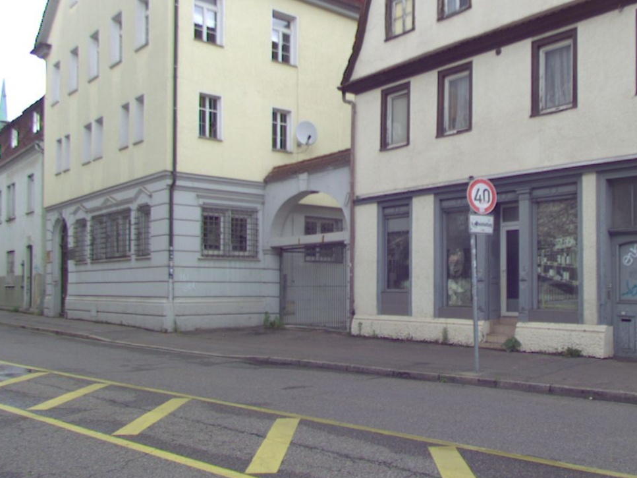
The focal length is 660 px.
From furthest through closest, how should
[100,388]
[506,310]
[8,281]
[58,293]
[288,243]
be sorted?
[8,281] > [58,293] > [288,243] > [506,310] > [100,388]

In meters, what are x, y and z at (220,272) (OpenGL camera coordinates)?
(-2.96, -1.01, -20.45)

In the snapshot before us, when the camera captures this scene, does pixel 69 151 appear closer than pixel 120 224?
No

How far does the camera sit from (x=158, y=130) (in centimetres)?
1990

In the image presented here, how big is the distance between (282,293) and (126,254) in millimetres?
5466

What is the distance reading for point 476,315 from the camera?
1423 cm

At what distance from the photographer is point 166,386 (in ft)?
32.4

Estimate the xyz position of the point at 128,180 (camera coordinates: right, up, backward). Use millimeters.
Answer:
(-5896, 1753, -21496)

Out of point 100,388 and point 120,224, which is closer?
point 100,388

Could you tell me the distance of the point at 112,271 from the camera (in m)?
22.7

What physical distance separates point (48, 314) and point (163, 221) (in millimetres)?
11144

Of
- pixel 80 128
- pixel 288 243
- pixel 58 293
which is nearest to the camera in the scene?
pixel 288 243

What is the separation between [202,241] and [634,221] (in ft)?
41.9

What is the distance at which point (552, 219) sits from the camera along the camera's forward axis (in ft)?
43.0

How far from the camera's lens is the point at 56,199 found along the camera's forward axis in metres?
27.4

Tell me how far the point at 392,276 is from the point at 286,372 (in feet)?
18.5

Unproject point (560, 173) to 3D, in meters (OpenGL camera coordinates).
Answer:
(4.79, 1.25, -12.66)

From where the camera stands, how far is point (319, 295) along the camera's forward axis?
74.1ft

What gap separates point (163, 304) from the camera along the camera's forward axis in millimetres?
19341

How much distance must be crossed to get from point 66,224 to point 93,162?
12.6 ft

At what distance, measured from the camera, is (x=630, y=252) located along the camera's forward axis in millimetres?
11773

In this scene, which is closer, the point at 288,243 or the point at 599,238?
the point at 599,238

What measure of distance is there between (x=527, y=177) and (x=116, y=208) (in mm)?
14232
